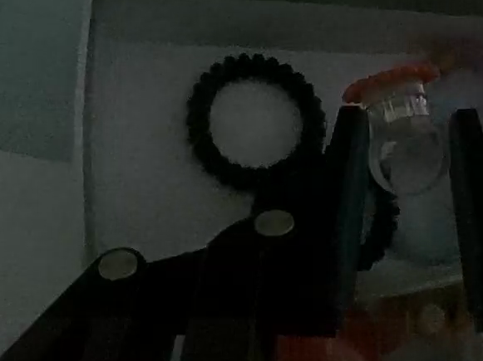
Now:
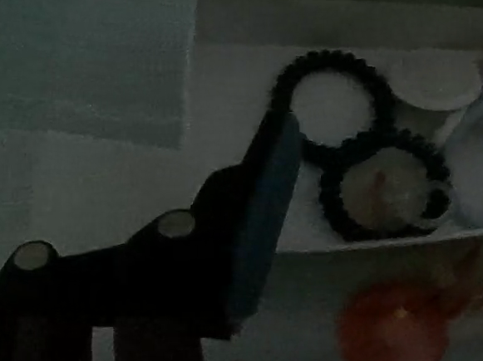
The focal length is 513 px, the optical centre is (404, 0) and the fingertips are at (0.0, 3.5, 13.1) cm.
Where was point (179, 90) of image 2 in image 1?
[72, 96]
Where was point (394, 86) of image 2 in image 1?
[324, 98]
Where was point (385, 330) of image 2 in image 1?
out of view
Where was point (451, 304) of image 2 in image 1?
[386, 338]
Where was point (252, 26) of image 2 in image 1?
[168, 22]
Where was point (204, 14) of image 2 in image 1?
[107, 7]
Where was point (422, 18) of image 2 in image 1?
[358, 21]
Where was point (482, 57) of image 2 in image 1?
[423, 66]
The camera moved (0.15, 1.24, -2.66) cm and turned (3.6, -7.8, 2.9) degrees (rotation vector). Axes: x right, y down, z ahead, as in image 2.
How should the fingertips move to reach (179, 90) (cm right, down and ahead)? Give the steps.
Match in image 1: (72, 96)
Lens distortion: too large to triangulate
Depth by eye ≈ 19.0 cm
Right of the camera ≈ -9.0 cm
Down from the camera ≈ 3.6 cm
Offset = (right, down, depth) - fingertips = (-9.0, 3.6, 19.0) - (0.0, 3.5, 13.1) = (-9.0, 0.1, 5.9) cm
Between the fingers? no
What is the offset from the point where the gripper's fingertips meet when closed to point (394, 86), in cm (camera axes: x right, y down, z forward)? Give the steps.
Match in image 1: (324, 98)
Lens distortion: small
Corrected for the turn = (324, 98) rotated by (-3.6, 7.8, -2.9) degrees = (400, 133)
Shift in y = 133 - 86 = 47 px
Pixels from centre = 133 - 0 = 133 px
Depth = (focal length × move down - pixels from centre × move ahead) / shift = (513 × 1.24 - 133 × (-2.66)) / 47 = (636.12 - (-353.78)) / 47 = 989.9 / 47 = 21.1 cm
Right of the camera = (x - centre x) × depth / focal length = (394 - 404) × 21.1 / 513 = -0.4 cm
Down from the camera = (y - centre y) × depth / focal length = (86 - 0) × 21.1 / 513 = 3.5 cm
Offset = (right, down, depth) - fingertips = (-0.4, 3.5, 21.1) - (0.0, 3.5, 13.1) = (-0.4, 0.0, 8.0) cm
Between the fingers? no
